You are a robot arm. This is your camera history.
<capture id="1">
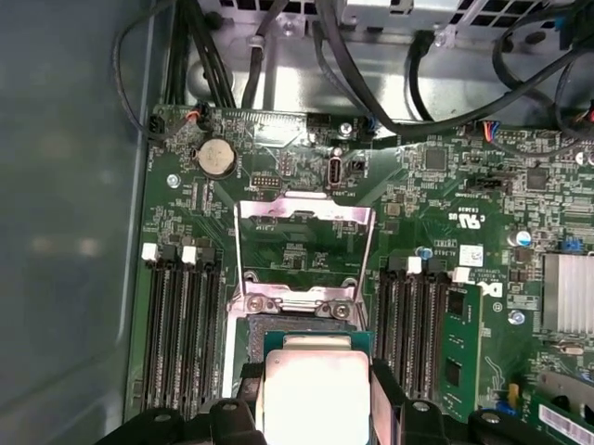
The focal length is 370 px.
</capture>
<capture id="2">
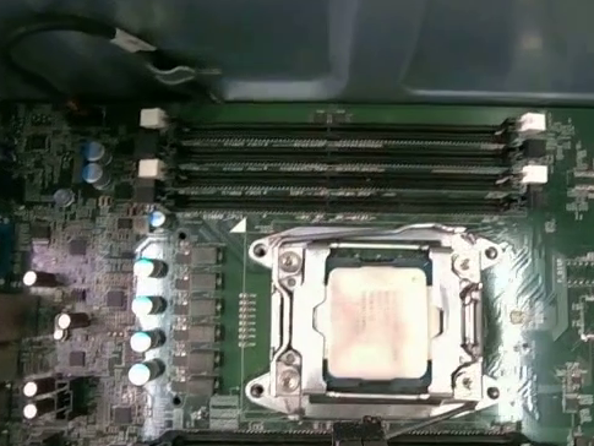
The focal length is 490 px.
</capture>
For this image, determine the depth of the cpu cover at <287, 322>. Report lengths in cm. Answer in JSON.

{"answer_cm": 19}

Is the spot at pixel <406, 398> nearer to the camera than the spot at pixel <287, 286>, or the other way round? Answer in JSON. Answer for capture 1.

{"answer": "spot at pixel <406, 398>"}

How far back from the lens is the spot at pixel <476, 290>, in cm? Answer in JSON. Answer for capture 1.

{"answer_cm": 17}

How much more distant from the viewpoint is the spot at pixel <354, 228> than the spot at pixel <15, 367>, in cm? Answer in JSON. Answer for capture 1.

{"answer_cm": 8}

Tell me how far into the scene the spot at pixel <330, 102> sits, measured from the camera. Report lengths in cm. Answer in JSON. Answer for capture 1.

{"answer_cm": 22}

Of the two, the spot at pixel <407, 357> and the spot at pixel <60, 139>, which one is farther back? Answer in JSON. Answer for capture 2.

{"answer": "spot at pixel <60, 139>"}

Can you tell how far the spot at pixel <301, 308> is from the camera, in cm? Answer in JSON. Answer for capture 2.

{"answer_cm": 19}

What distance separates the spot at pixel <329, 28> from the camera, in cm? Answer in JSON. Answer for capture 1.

{"answer_cm": 14}

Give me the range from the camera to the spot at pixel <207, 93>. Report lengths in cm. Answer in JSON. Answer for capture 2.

{"answer_cm": 21}

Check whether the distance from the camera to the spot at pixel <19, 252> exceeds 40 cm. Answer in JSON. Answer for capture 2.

{"answer": false}

